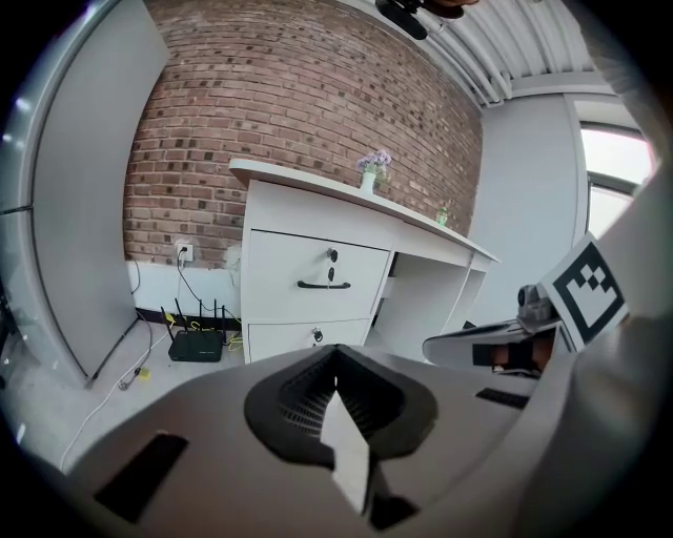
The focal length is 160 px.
Where in the image can you see the flower vase? column 368, row 176
Give a pixel on the dark bar handle, and its distance along the optical axis in centimetres. column 323, row 286, 30.9 cm
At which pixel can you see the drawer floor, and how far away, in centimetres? not in view
Which object has the greater depth, the router or the point at column 367, row 244? the router
